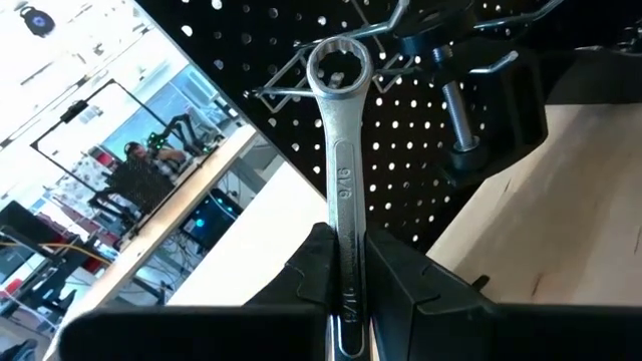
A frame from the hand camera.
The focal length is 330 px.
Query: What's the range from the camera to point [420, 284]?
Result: 2.6 inches
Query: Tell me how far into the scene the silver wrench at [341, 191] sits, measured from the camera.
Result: 3.9 inches
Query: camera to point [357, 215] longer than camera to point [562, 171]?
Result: No
